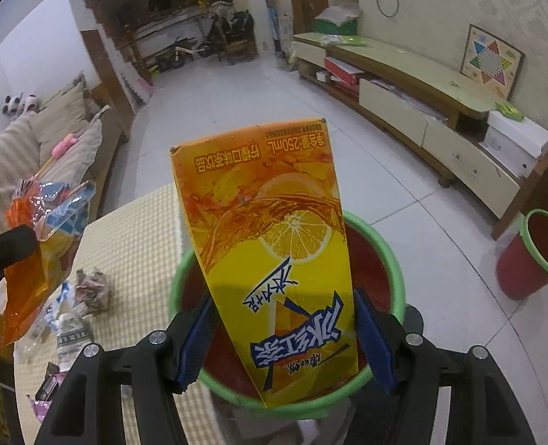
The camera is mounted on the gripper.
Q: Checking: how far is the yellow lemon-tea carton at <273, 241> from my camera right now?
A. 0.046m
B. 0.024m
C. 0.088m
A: C. 0.088m
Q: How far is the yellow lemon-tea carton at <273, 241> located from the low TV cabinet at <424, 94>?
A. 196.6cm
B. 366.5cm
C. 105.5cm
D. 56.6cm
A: C. 105.5cm
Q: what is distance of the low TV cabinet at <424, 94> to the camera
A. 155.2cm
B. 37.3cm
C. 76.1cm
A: C. 76.1cm
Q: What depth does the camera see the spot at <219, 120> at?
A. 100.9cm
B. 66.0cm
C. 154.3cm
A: C. 154.3cm
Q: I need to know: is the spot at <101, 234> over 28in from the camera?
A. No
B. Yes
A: A. No
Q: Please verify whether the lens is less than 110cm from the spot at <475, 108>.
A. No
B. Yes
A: B. Yes
